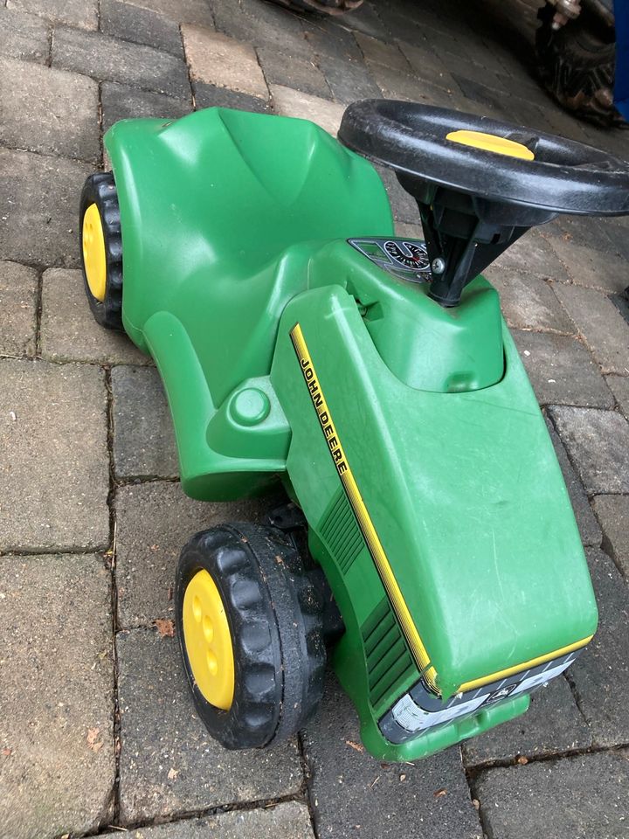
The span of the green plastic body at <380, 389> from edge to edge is 0.231 m.
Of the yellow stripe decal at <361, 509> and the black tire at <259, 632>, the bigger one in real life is the yellow stripe decal.
